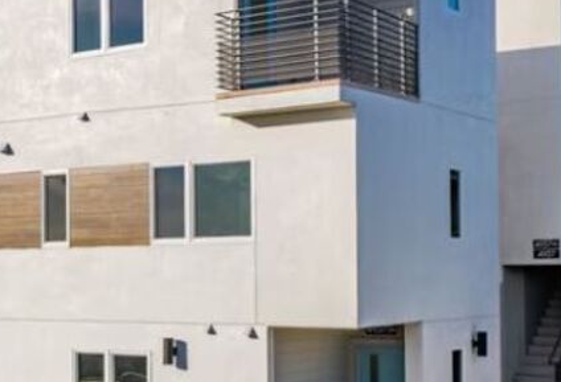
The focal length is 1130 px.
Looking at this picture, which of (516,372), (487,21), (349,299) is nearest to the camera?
(349,299)

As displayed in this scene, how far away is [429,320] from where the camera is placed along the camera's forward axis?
18.1 metres

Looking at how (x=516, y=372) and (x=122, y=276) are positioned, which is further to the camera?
(x=516, y=372)

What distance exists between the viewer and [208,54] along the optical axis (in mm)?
17590

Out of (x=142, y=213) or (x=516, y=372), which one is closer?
(x=142, y=213)

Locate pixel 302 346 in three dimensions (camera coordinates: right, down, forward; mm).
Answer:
(345, 2499, 18120)

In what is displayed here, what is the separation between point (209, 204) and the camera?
57.2ft

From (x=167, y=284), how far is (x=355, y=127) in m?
3.92

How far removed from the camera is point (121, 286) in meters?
18.0

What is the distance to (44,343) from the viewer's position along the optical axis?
61.6 feet

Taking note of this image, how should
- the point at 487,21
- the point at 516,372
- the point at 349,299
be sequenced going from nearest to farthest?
the point at 349,299 → the point at 487,21 → the point at 516,372

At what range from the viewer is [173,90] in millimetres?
17820

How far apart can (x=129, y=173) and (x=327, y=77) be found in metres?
3.87

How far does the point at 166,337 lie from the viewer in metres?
17.5

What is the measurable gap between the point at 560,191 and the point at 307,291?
1002 cm

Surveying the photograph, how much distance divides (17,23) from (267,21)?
182 inches

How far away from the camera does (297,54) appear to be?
55.4 ft

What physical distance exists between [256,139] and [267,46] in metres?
1.38

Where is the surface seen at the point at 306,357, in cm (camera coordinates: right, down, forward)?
(41, 268, 1823)

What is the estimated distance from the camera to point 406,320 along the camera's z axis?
1733cm

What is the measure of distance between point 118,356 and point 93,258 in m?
1.67

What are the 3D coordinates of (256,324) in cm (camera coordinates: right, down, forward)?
(-36, 199, 1679)
